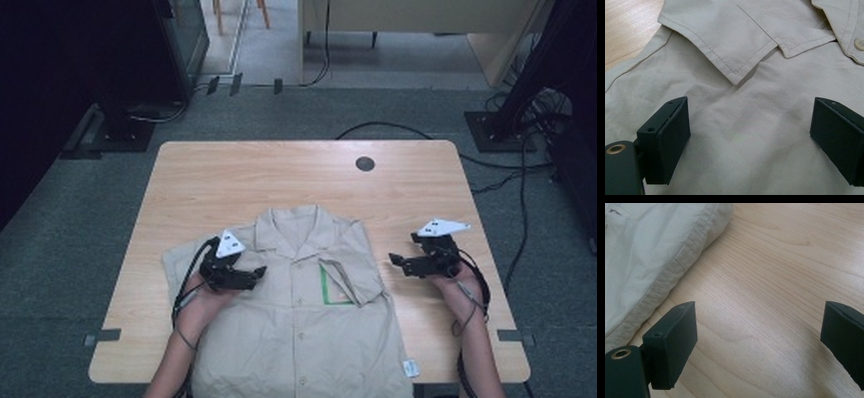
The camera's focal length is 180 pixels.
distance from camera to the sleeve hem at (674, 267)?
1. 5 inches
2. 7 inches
1
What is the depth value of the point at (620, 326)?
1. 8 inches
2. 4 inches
2
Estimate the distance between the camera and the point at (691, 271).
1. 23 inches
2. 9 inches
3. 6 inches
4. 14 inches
3
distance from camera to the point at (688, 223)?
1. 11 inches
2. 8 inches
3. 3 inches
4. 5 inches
4
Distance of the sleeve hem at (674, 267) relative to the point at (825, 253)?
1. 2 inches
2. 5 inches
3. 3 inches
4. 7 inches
2
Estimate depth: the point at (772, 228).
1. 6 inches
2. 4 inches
1
